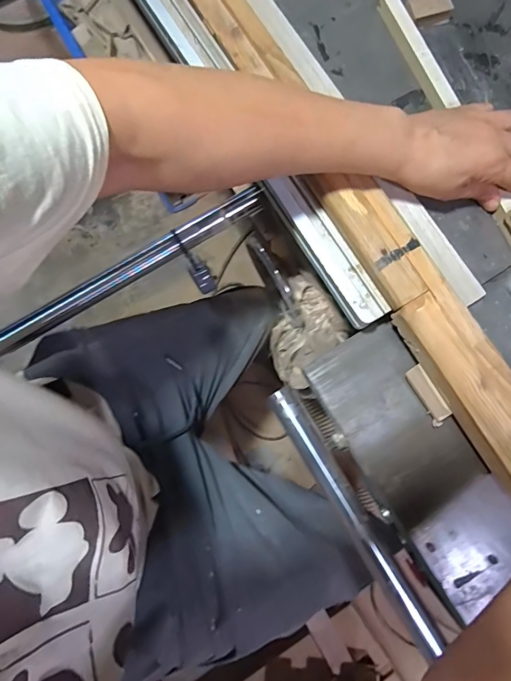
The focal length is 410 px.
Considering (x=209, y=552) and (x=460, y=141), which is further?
(x=209, y=552)

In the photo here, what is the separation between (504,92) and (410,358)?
324 mm

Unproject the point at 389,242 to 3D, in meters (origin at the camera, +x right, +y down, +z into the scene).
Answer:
(0.131, -0.095, 0.378)

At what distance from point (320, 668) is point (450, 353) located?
0.954m

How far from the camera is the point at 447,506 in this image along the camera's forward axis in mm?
415

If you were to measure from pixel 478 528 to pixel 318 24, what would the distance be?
585mm

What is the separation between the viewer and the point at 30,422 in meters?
0.266

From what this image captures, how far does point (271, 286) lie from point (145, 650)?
48.7 cm

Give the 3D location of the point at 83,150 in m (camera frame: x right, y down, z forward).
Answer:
(-0.097, -0.109, 0.235)

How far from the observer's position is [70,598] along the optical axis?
0.887ft

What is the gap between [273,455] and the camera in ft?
3.977

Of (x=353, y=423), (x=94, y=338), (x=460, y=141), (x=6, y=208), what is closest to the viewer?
(x=6, y=208)

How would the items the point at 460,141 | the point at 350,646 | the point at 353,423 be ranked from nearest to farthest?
the point at 460,141, the point at 353,423, the point at 350,646

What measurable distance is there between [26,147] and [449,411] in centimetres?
40.0

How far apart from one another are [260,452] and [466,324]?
3.031 feet

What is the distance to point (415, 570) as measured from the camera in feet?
1.820

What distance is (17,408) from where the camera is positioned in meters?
0.258

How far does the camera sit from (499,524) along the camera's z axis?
15.91 inches

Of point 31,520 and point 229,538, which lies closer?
point 31,520

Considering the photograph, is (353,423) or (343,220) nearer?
(343,220)

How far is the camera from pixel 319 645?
1014 mm

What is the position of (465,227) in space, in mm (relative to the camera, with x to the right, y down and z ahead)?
(228, -122, 415)

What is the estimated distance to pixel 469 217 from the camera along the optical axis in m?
0.416
